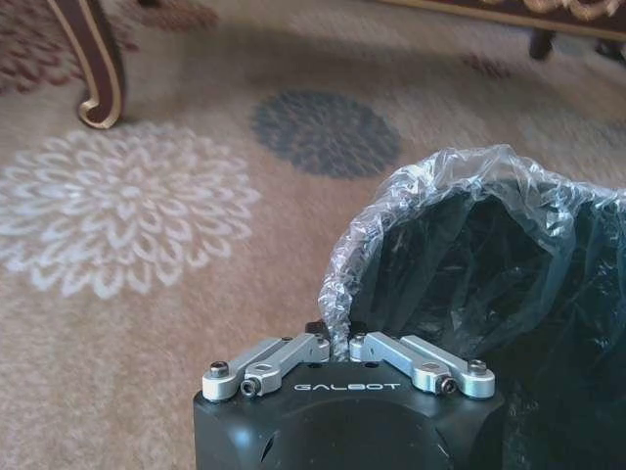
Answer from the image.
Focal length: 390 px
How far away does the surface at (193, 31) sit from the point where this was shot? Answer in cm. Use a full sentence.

Looking through the camera, the surface at (193, 31) is about 118.1 cm away.

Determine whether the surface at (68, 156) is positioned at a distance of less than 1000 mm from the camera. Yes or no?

Yes.

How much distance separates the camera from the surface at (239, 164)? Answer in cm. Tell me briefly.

The surface at (239, 164) sits 79.9 cm from the camera.

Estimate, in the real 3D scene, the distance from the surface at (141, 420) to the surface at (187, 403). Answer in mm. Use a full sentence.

A straight line from the surface at (141, 420) to the surface at (187, 403) would be 53 mm long.

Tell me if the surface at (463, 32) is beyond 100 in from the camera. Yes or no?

No.

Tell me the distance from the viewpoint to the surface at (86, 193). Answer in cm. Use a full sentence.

The camera is separated from the surface at (86, 193) by 67.0 cm.

